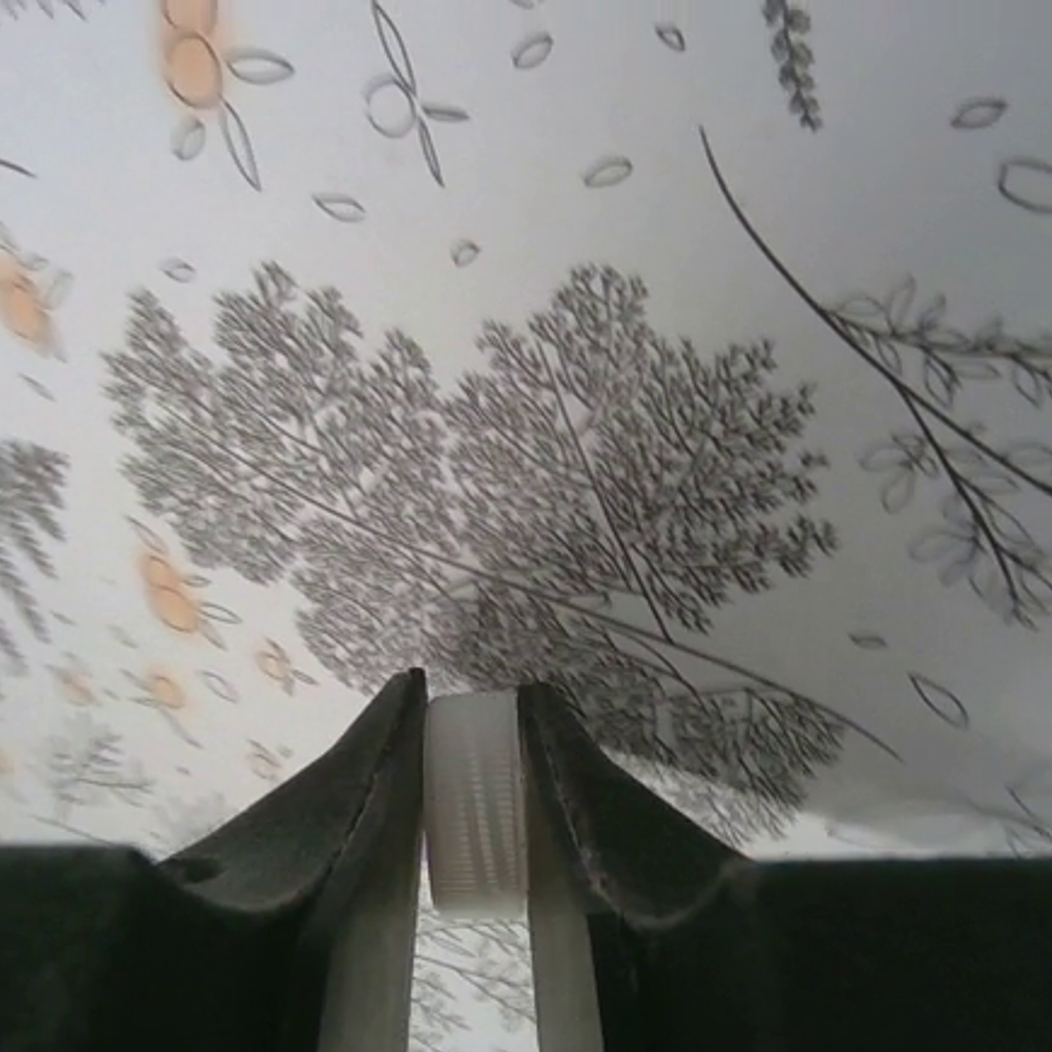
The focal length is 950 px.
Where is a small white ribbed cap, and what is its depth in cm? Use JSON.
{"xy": [475, 811], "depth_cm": 13.4}
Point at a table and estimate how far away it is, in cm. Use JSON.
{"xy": [794, 243], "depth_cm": 10.1}
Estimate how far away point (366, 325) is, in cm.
13.3
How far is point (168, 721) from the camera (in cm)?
20.5
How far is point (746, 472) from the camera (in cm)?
11.6
